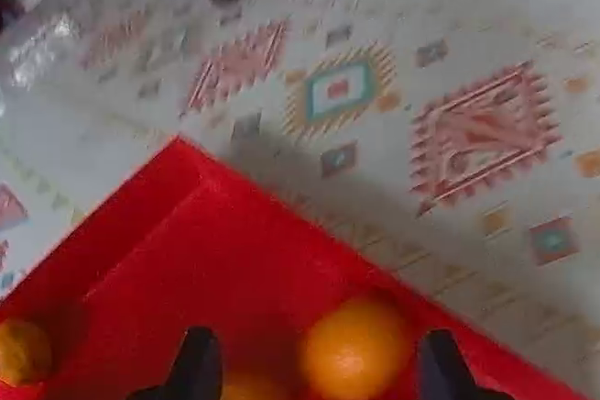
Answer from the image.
The photo shows the tray near (189, 243), relative to the orange near (352, 355), on the left.
With the tray near (189, 243) as reference, camera depth of the orange near (352, 355): closer.
The answer for where the tray near (189, 243) is vertically in the image relative to the orange near (352, 355) is up.
